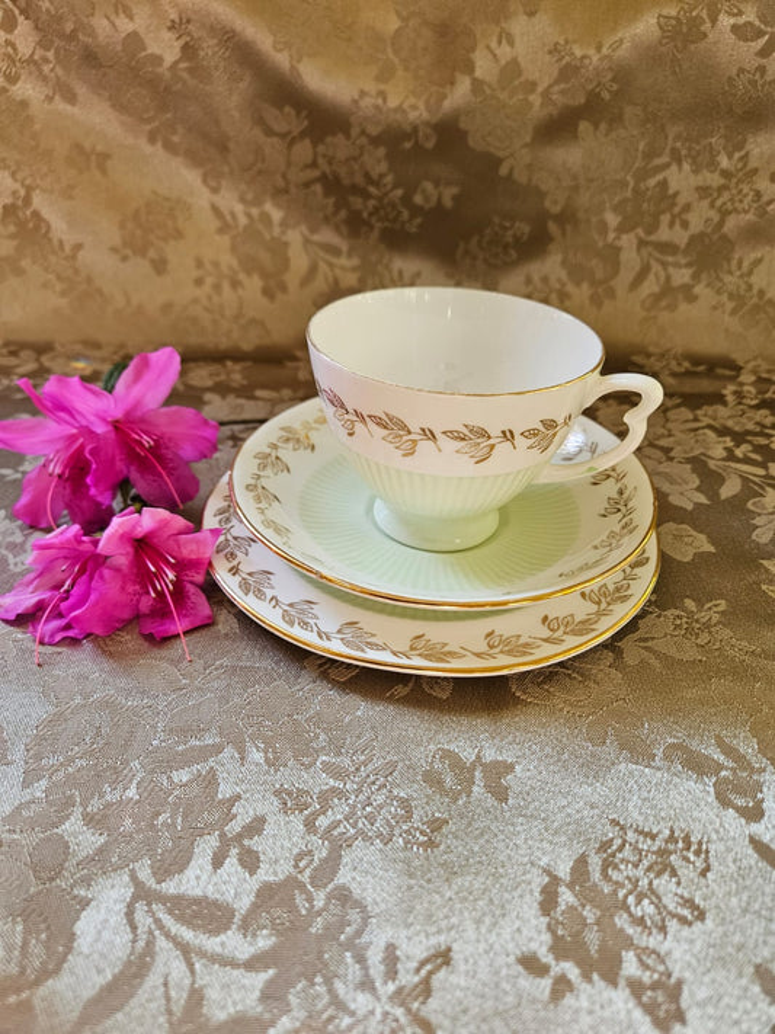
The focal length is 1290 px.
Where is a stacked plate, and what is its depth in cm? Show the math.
Location: (413, 591)
Opposite edges: (204, 521), (653, 582)
Size in pixels = sqrt((653 - 204)^2 + (582 - 521)^2) = 453 px
Actual size ≈ 14.5 cm
Distance from the camera = focal length * actual size / size in pixels = 1290 * 14.5 / 453 = 41.3 cm
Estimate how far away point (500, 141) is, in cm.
53.0
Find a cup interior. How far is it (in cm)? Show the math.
Location: (455, 339)
Opposite edges: (307, 330), (601, 351)
Size in pixels = sqrt((601 - 307)^2 + (351 - 330)^2) = 295 px
Actual size ≈ 10.7 cm
Distance from the camera = focal length * actual size / size in pixels = 1290 * 10.7 / 295 = 46.8 cm
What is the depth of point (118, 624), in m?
0.405
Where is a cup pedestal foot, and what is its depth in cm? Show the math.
Location: (435, 528)
Opposite edges: (375, 522), (492, 532)
Size in pixels = sqrt((492 - 375)^2 + (532 - 522)^2) = 117 px
Actual size ≈ 3.9 cm
Distance from the camera = focal length * actual size / size in pixels = 1290 * 3.9 / 117 = 43.0 cm
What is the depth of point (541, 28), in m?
0.510
